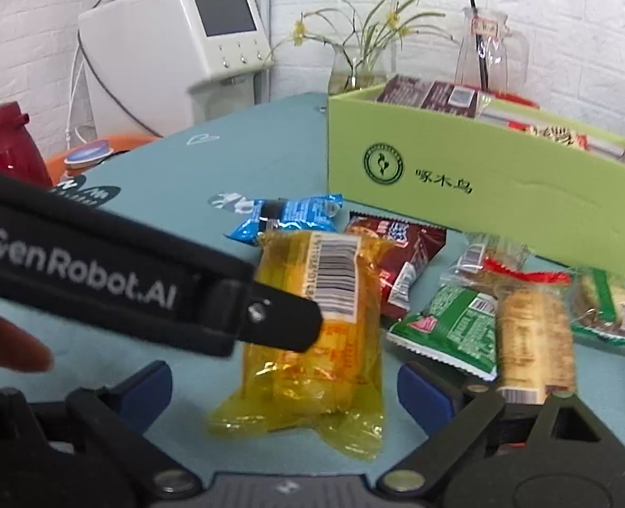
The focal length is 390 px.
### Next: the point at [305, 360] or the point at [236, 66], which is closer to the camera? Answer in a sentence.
The nearer one is the point at [305, 360].

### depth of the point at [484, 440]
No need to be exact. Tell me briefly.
7 centimeters, roughly.

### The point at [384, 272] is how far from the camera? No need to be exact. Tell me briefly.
Maybe 22 centimeters.

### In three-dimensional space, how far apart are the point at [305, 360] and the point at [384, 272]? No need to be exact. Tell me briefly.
About 8 centimeters.

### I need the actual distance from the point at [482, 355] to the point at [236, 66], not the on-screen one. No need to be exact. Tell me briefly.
Approximately 75 centimeters.

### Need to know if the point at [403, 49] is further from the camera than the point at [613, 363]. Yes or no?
yes

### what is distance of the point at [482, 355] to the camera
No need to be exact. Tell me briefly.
16 centimeters.

